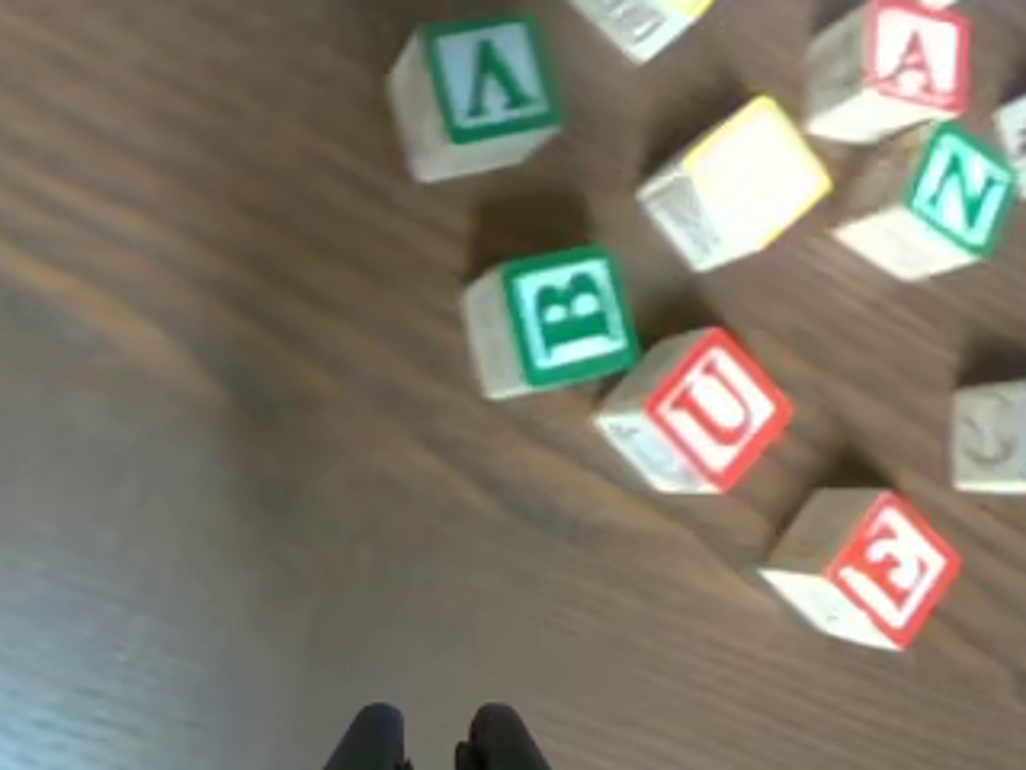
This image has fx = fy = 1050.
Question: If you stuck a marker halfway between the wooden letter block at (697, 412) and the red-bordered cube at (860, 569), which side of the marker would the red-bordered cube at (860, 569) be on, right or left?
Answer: right

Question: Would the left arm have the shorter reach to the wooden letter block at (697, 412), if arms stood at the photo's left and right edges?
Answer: no

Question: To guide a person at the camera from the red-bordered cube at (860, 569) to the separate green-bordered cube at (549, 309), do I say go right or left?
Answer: left

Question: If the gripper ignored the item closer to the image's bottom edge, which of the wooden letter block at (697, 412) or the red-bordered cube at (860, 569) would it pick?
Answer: the wooden letter block

